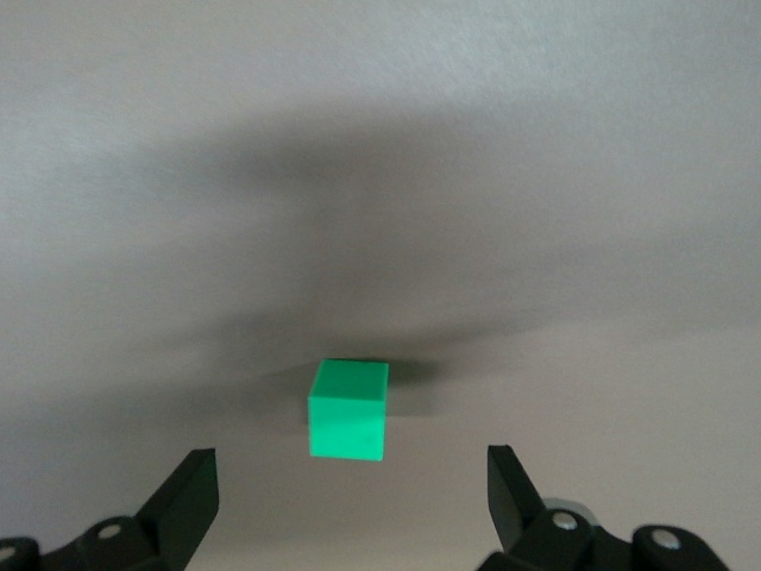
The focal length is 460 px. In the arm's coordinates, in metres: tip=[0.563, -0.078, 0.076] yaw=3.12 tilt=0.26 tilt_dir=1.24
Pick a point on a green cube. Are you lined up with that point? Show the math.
Green cube: at (350, 389)
Going straight down, the gripper lands at: (373, 347)
Offset right in the image ≈ -0.010 m
Offset up in the image ≈ -0.010 m
Image right, in the arm's axes = (cos(yaw), sin(yaw)) = (cos(3.12), sin(3.12)) = (-1.000, 0.022)
Image up, in the arm's axes = (-sin(yaw), cos(yaw)) = (-0.022, -1.000)
Move = offset right × image right + offset up × image up = -0.010 × (-1.000, 0.022) + (-0.010) × (-0.022, -1.000) = (0.010, 0.010) m
New position = tip + move = (0.563, -0.078) + (0.010, 0.010) = (0.573, -0.068) m
Distance to move = √(0.010² + 0.010²) = 0.014 m
Lined up (within 0.02 m)? 0.014 < 0.02, so yes
